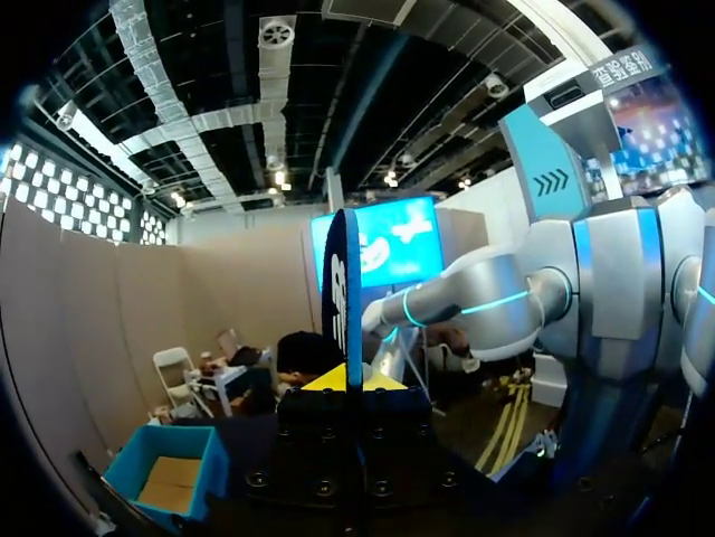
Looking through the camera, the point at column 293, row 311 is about 215 centimeters away.
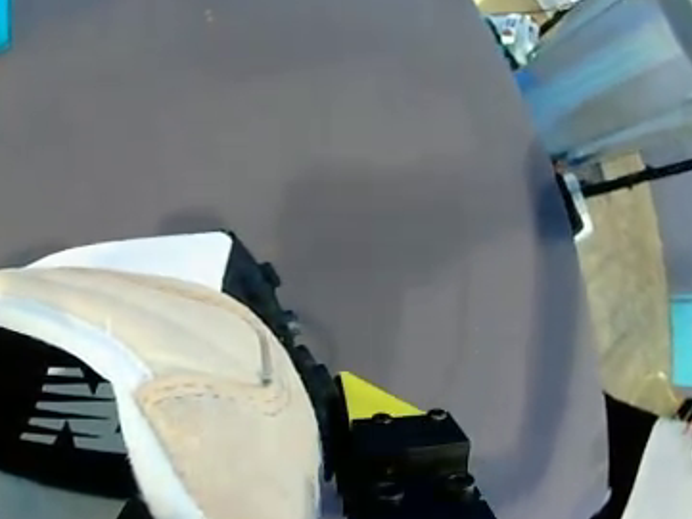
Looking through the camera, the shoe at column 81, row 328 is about 7 centimeters away.
